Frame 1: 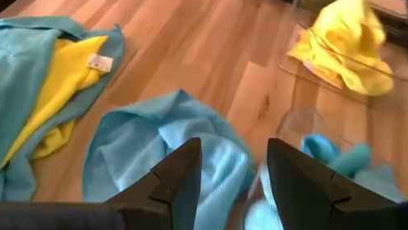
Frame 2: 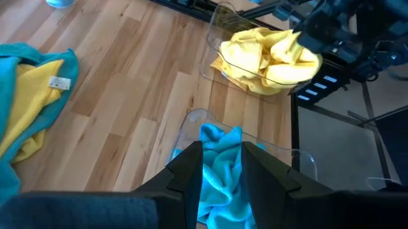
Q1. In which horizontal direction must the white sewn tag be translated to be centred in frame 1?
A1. Right

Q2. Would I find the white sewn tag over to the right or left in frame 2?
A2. Left

